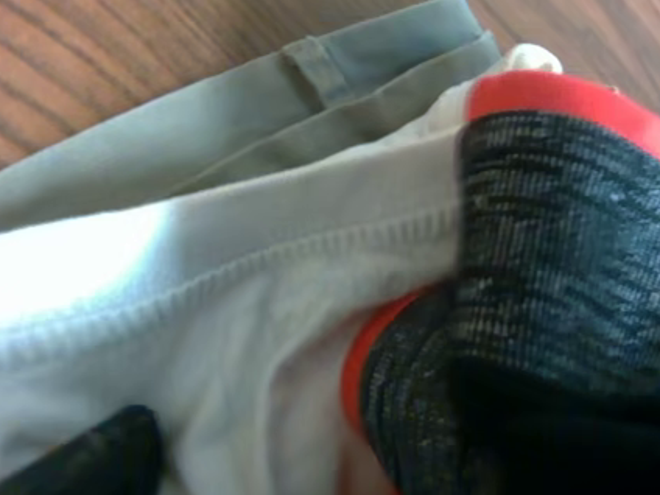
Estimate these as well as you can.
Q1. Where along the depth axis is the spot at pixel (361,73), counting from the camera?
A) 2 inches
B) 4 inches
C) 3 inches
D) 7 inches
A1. D

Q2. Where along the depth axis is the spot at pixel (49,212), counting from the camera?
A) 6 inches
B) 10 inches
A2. A

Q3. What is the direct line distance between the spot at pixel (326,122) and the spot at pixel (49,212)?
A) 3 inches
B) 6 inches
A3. A

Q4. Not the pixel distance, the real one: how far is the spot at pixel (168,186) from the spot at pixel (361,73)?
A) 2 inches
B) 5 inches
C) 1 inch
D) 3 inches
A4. D

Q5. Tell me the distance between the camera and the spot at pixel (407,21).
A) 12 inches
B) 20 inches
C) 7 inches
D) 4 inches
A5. C

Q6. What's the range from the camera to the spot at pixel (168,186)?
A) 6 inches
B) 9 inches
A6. A

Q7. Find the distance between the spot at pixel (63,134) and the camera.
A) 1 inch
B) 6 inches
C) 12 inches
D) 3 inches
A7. B

